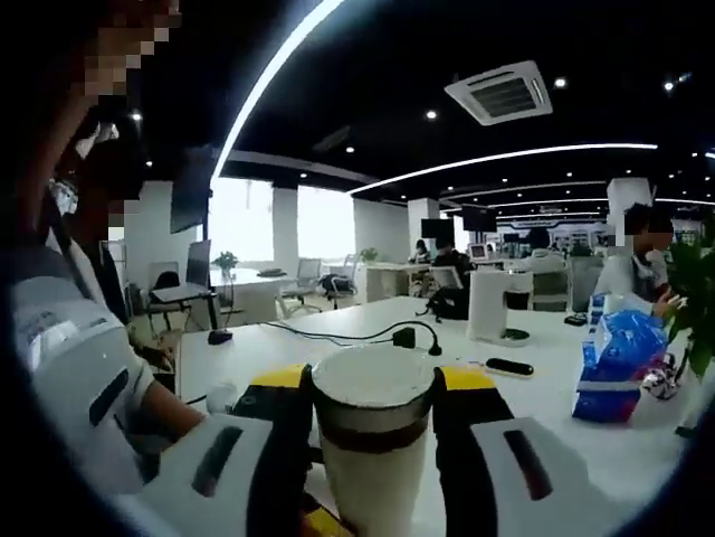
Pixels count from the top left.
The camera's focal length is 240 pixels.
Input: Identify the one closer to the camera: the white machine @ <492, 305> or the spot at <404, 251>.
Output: The white machine @ <492, 305>, it seems.
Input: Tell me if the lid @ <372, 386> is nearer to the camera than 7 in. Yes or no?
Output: Yes.
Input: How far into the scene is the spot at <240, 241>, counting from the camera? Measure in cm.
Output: That's 426.8 cm.
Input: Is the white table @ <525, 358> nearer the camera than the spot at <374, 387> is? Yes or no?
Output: No.
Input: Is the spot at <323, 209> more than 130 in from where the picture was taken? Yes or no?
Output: Yes.
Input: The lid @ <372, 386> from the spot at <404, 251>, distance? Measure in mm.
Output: My estimate is 6524 mm.
